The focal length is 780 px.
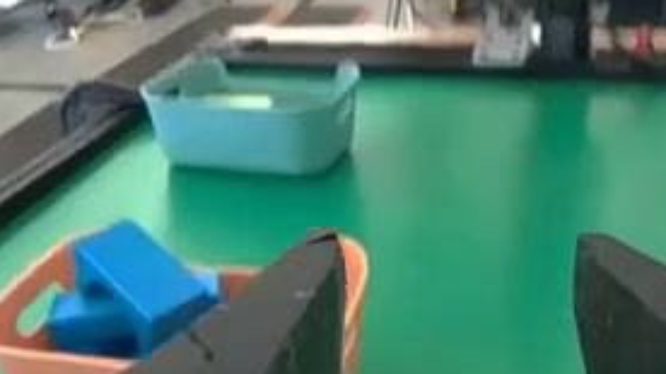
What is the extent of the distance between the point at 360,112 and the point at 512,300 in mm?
242

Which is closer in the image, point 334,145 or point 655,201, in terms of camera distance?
point 655,201

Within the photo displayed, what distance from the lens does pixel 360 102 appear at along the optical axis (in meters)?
0.594

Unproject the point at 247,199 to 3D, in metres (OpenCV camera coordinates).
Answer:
(-0.051, 0.007, 0.488)

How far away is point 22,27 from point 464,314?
3.826m

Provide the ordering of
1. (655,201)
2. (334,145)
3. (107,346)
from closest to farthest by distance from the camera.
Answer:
1. (107,346)
2. (655,201)
3. (334,145)

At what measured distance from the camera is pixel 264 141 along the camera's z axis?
1.642 feet

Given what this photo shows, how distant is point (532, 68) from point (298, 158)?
8.76 inches

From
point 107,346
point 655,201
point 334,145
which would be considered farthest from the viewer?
point 334,145

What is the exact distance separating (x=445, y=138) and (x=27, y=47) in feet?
11.060

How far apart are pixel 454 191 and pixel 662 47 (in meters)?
0.306

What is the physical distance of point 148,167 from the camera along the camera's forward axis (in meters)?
0.545

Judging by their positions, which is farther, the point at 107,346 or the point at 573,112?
the point at 573,112

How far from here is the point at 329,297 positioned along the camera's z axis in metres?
0.090

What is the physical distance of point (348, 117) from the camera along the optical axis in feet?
1.686

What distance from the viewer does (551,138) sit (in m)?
0.505

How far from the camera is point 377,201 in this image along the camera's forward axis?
0.466 meters

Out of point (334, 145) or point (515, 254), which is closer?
point (515, 254)

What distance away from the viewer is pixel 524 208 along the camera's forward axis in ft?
1.435

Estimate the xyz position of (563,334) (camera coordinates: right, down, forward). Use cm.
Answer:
(10.3, 6.5, 34.6)

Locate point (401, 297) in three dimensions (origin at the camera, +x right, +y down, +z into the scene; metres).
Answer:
(0.034, 0.053, 0.384)

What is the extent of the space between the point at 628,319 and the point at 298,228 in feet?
1.209

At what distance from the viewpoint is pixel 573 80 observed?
581 mm
